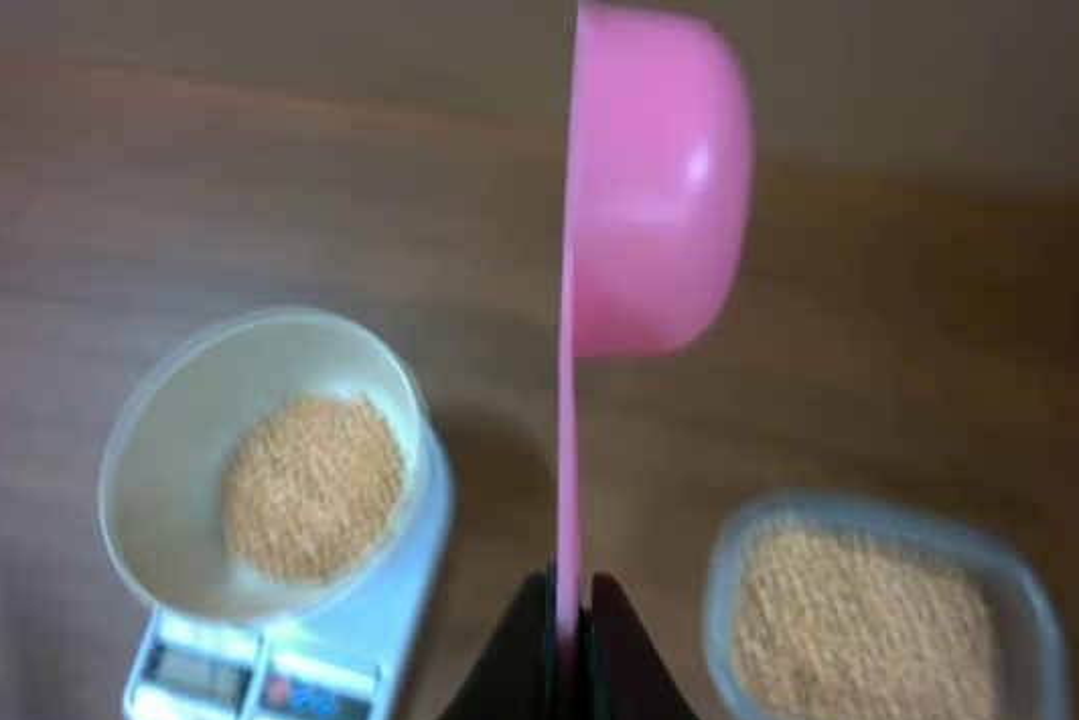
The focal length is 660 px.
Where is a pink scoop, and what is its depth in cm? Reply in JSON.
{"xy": [662, 134], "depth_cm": 11.2}
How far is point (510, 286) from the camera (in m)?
0.490
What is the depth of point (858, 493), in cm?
41.3
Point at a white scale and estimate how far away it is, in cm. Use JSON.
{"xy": [297, 676], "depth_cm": 36.9}
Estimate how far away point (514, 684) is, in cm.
6.2
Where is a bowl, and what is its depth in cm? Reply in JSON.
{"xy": [268, 355], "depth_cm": 38.5}
